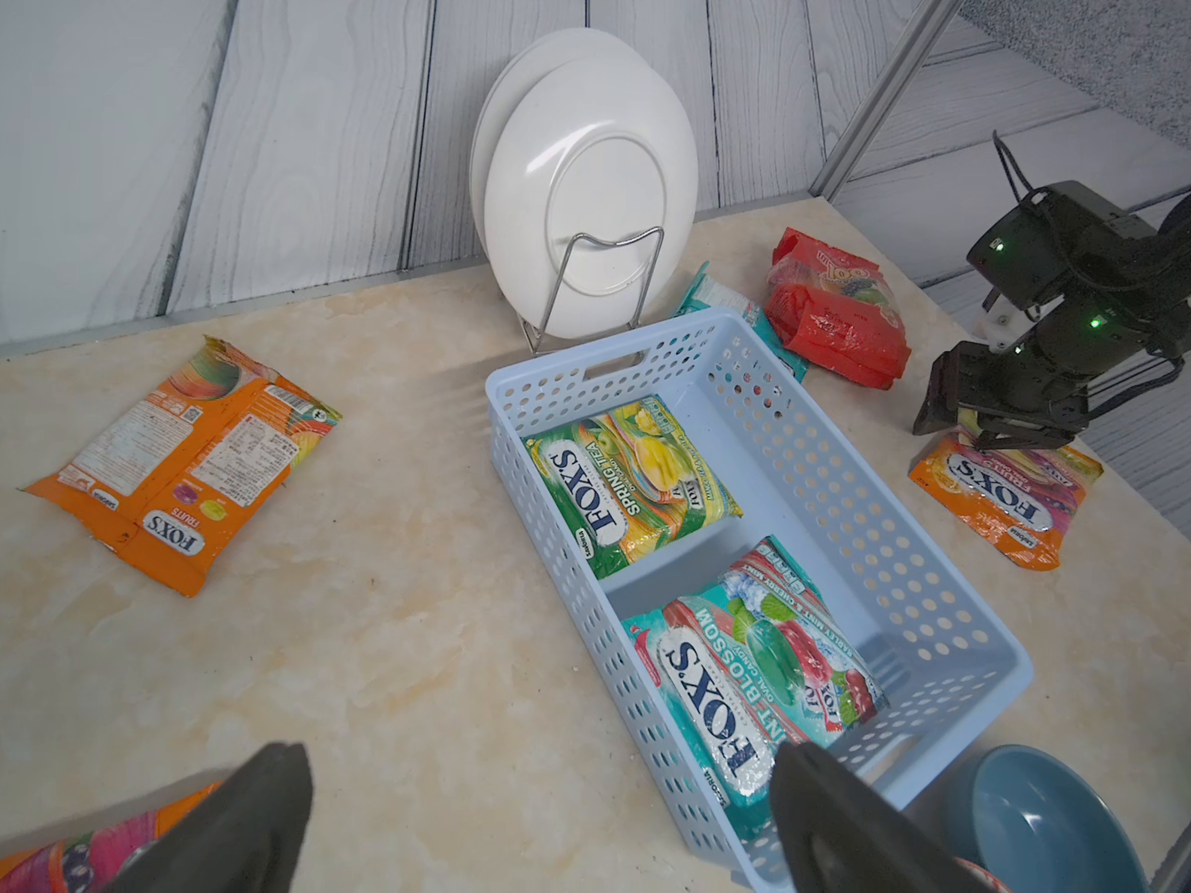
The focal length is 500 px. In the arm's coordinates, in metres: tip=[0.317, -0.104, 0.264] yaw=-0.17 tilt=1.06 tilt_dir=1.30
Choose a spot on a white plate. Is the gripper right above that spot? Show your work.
White plate: pixel (595, 153)
Going straight down, the gripper lands at: (457, 799)
Error right in the image ≈ 0.066 m
Error up in the image ≈ 0.374 m
Image right, in the arm's axes = (cos(yaw), sin(yaw)) = (cos(-0.17), sin(-0.17)) = (0.986, -0.169)
Image up, in the arm's axes = (-sin(yaw), cos(yaw)) = (0.169, 0.986)
Move = error right × image right + error up × image up = 0.066 × (0.986, -0.169) + 0.374 × (0.169, 0.986) = (0.128, 0.358) m
Target = tip + move = (0.317, -0.104) + (0.128, 0.358) = (0.445, 0.254) m
Length of the move = √(0.128² + 0.358²) = 0.380 m
Lined up (within 0.02 m)? 0.380 ≥ 0.02, so no
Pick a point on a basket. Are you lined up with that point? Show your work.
Basket: pixel (947, 661)
Going straight down, the gripper lands at: (457, 799)
Error right in the image ≈ 0.350 m
Error up in the image ≈ 0.080 m
Image right, in the arm's axes = (cos(yaw), sin(yaw)) = (cos(-0.17), sin(-0.17)) = (0.986, -0.169)
Image up, in the arm's axes = (-sin(yaw), cos(yaw)) = (0.169, 0.986)
Move = error right × image right + error up × image up = 0.350 × (0.986, -0.169) + 0.080 × (0.169, 0.986) = (0.359, 0.020) m
Target = tip + move = (0.317, -0.104) + (0.359, 0.020) = (0.676, -0.084) m
Length of the move = √(0.359² + 0.020²) = 0.360 m
Lined up (within 0.02 m)? 0.360 ≥ 0.02, so no
